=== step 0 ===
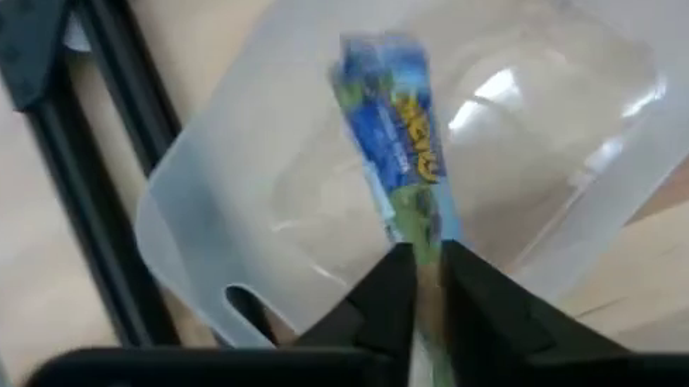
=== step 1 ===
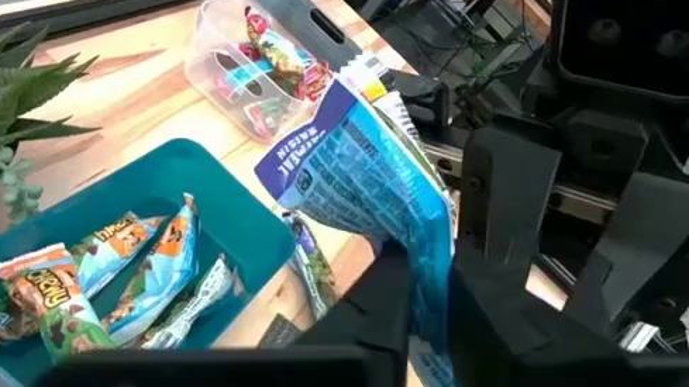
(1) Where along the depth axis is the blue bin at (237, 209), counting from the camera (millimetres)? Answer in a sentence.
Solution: That's 378mm.
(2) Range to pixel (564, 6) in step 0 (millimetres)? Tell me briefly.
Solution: Estimated at 198mm.
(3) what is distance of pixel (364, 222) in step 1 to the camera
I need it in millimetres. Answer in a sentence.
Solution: The depth is 99mm.
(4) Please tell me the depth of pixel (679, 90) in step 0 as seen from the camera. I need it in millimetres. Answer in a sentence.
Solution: Its depth is about 185mm.
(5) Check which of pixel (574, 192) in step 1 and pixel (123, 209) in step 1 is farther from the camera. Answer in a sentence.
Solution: It would be pixel (123, 209) in step 1.
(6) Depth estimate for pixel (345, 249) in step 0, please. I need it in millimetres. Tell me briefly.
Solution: Approximately 235mm.
